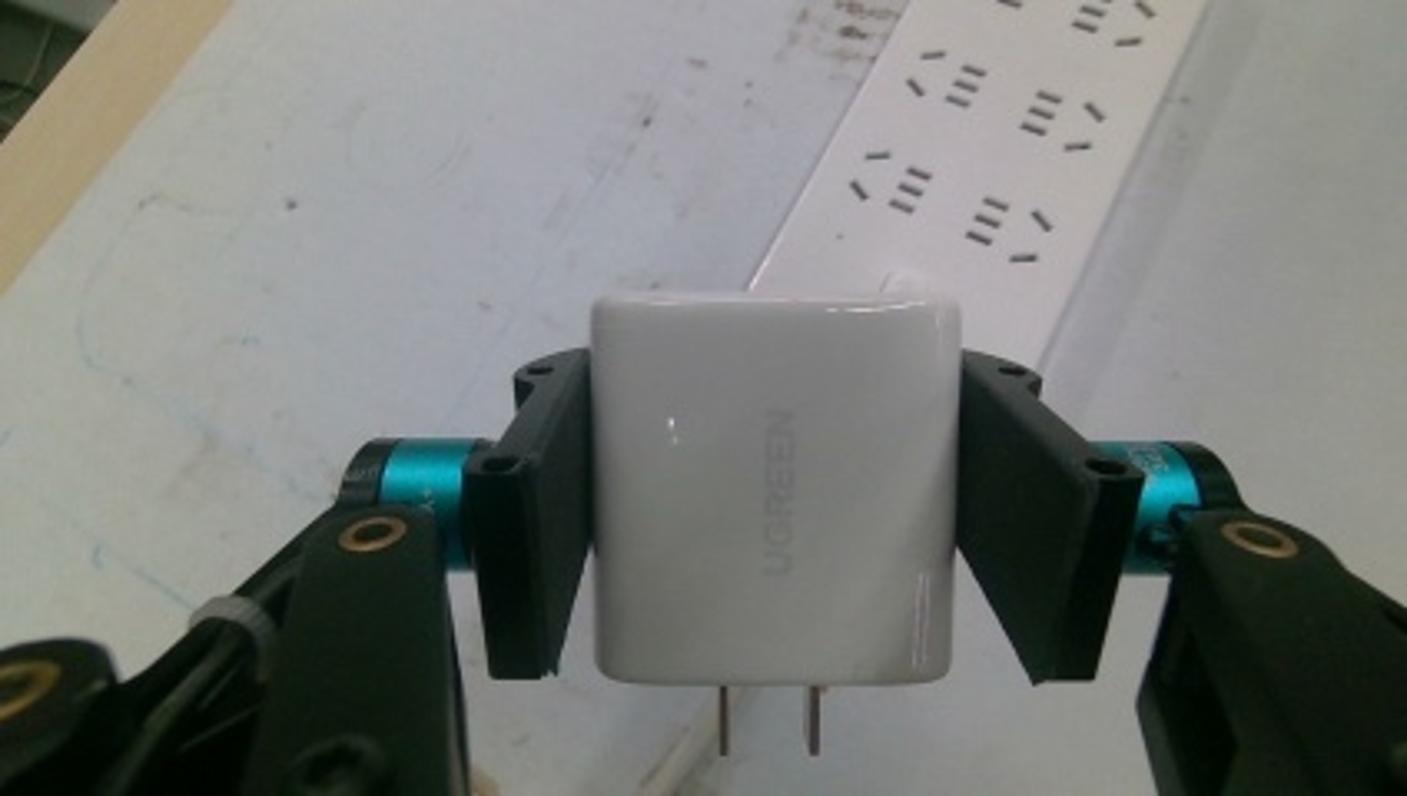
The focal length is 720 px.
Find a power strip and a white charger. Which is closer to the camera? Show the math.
Power strip: at (963, 184), depth: about 22.3 cm
White charger: at (774, 402), depth: about 9.1 cm
Compare the depths: 9.1 < 22.3
Closer to the camera: white charger
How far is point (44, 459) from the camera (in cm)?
27.5
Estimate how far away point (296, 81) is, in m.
0.31
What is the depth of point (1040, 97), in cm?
22.8
